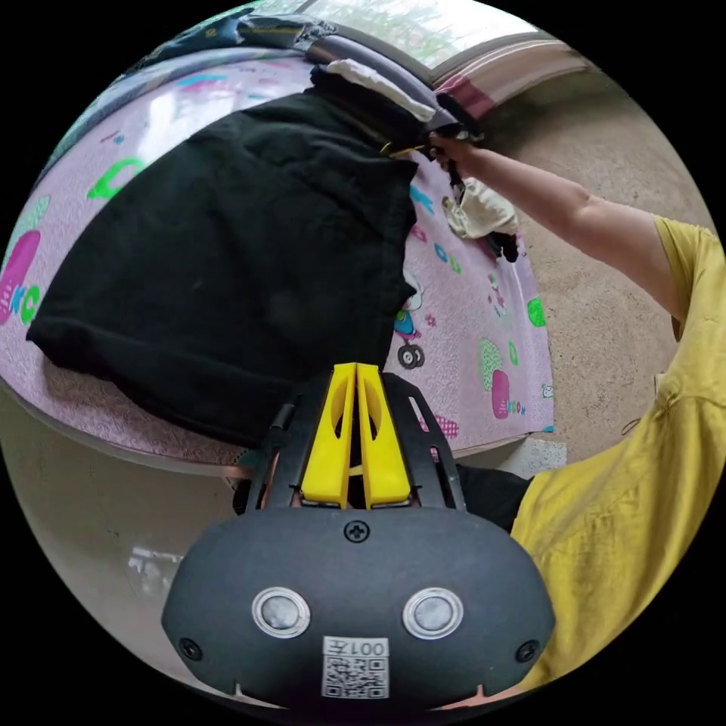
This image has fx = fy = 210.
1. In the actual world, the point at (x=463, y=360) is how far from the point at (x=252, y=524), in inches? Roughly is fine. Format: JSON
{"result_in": 15}
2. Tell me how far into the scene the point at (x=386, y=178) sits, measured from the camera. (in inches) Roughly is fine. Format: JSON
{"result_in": 11}
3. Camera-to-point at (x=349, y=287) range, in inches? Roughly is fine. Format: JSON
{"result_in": 8}
